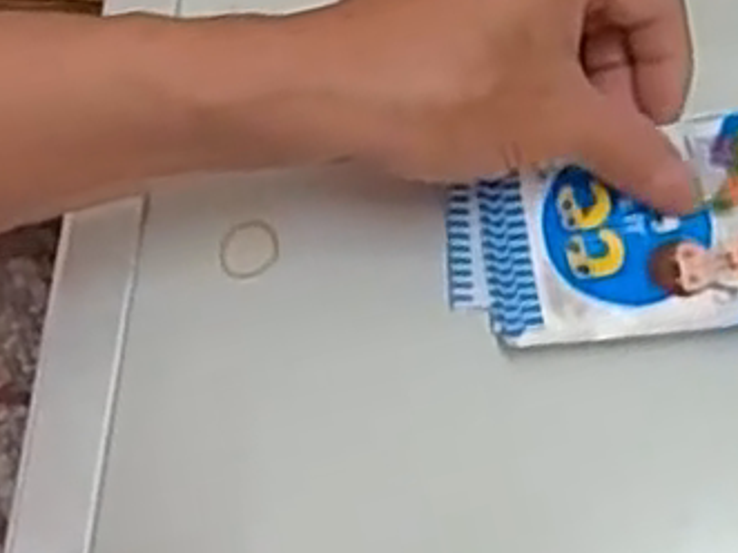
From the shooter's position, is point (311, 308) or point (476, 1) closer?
point (476, 1)

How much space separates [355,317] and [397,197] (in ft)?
0.14

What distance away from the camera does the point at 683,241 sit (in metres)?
0.47

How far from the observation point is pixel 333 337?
0.48 meters

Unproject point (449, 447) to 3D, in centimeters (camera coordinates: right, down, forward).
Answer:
(2.6, 5.5, 46.2)

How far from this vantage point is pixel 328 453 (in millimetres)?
463

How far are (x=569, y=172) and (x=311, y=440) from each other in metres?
0.12

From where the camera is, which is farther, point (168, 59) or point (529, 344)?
point (529, 344)

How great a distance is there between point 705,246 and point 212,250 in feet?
0.53

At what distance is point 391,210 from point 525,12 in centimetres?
9.3

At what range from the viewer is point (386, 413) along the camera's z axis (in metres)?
0.47

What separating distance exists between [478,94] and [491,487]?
0.13 metres

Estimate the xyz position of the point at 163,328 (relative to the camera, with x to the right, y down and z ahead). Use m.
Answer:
(-0.067, 0.017, 0.475)

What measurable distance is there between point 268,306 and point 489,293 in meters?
0.07

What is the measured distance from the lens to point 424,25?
414mm

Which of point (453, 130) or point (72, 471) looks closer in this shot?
point (453, 130)

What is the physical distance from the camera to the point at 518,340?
0.45 meters

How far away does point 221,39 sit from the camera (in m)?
0.41

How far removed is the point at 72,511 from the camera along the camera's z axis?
453 millimetres

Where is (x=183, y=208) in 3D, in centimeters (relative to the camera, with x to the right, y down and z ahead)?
(-6.2, -2.3, 48.7)

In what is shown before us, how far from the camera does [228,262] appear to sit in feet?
1.58
